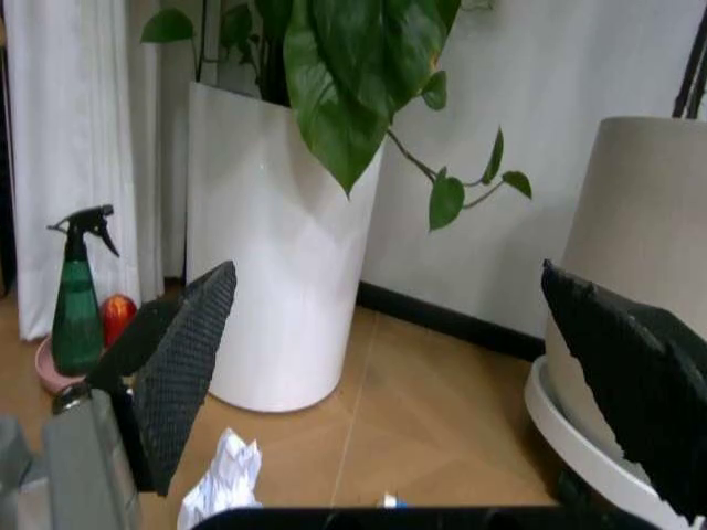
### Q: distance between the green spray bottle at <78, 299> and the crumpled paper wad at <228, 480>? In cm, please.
37.5 cm

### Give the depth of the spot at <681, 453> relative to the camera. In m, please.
0.076 m

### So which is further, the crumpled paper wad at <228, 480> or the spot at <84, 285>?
The spot at <84, 285>

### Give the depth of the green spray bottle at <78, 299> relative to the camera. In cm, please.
61.0 cm

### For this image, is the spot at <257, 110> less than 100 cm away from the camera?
Yes

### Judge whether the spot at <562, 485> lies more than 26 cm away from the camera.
Yes

